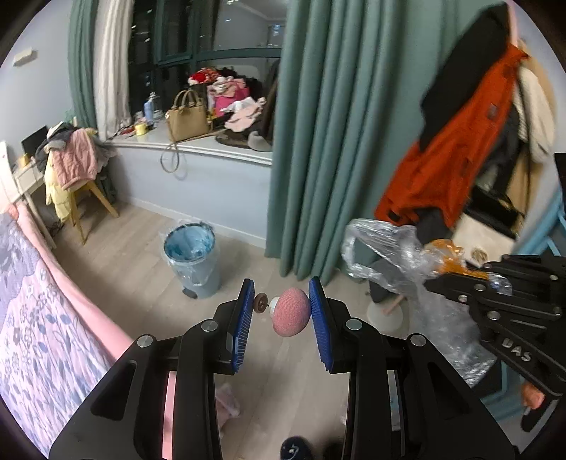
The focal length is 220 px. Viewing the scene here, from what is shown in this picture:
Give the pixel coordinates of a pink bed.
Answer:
(42, 318)

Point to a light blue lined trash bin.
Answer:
(191, 258)

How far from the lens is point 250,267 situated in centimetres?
120.6

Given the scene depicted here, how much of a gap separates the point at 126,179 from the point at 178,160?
695 millimetres

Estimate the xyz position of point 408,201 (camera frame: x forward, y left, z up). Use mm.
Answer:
(509, -338, 77)

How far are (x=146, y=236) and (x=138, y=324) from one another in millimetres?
648

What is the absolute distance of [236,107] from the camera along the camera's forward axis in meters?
1.090

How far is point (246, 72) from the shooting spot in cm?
128.3

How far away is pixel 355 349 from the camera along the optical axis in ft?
0.225

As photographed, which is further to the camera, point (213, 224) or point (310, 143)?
point (213, 224)

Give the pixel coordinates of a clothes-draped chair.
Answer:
[74,166]

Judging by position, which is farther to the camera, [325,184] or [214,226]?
[214,226]

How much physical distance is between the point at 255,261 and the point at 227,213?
32.2 cm

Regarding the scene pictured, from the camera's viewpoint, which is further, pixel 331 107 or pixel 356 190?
pixel 356 190

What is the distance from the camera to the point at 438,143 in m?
0.408

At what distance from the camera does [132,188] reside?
55.94 inches

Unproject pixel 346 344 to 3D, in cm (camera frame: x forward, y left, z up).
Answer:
(7.2, -2.4, -4.3)

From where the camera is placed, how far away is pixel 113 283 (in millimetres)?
981

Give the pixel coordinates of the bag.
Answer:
(386, 248)

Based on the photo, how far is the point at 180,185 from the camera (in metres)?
1.227

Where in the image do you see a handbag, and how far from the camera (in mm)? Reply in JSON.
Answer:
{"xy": [186, 117], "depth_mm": 980}

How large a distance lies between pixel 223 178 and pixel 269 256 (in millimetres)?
508
